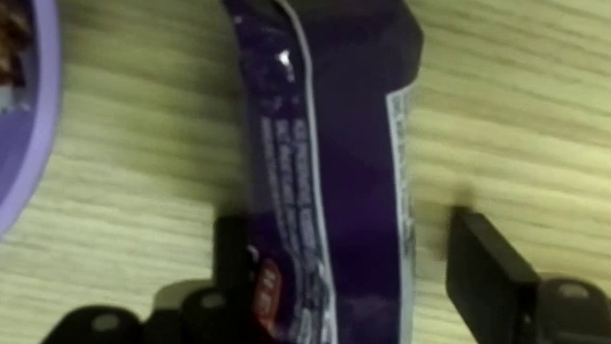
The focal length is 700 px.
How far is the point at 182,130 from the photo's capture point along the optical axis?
0.501 ft

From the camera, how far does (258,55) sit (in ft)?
0.41

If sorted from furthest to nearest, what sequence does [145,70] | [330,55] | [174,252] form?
[174,252] → [145,70] → [330,55]

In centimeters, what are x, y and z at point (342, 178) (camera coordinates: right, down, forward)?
(0.7, 0.1, 13.1)

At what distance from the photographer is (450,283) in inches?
6.81

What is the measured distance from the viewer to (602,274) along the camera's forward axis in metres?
0.19

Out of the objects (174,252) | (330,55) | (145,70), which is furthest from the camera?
(174,252)

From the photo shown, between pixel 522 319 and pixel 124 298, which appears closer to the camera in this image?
pixel 522 319

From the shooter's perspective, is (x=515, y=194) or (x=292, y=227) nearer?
(x=292, y=227)

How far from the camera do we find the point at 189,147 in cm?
15.5

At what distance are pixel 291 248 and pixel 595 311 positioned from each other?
0.05 meters

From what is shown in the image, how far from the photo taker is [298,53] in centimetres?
12.1

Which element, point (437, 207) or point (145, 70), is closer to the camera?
point (145, 70)

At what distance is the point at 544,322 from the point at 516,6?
0.220 feet

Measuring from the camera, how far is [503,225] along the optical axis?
17.7 centimetres

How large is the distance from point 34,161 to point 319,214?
5.3cm

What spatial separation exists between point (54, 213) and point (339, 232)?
69 mm

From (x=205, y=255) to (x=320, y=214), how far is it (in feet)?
0.15

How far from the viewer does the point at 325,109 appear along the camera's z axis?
12.5 centimetres

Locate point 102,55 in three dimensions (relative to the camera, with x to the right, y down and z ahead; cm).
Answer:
(-4.2, -2.4, 14.2)

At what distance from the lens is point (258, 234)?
0.14 m

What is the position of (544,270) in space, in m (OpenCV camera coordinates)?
(0.060, 0.025, 0.185)

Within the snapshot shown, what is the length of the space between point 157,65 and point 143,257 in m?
0.05
